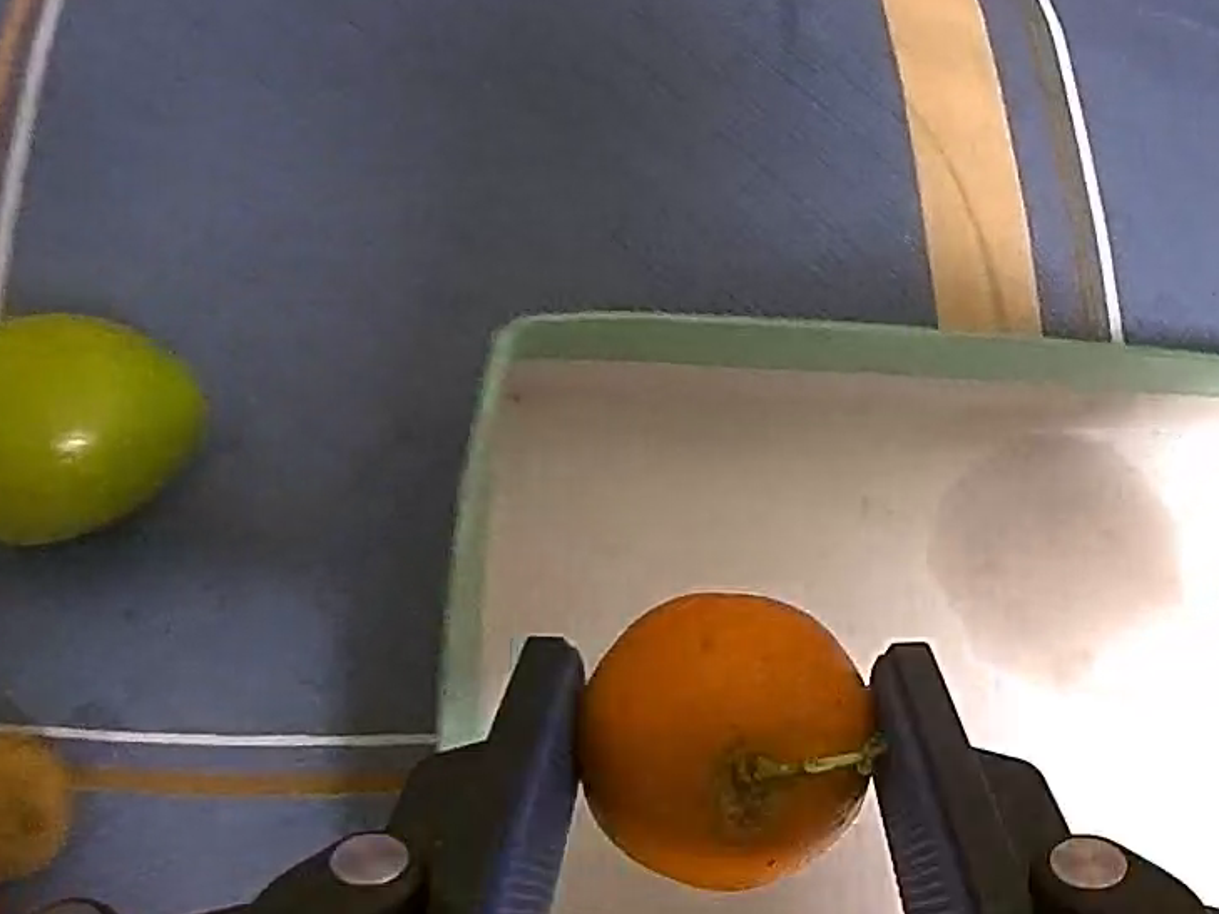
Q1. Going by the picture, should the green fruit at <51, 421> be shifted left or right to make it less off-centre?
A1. right

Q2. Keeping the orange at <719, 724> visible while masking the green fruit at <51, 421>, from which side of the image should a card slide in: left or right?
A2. left

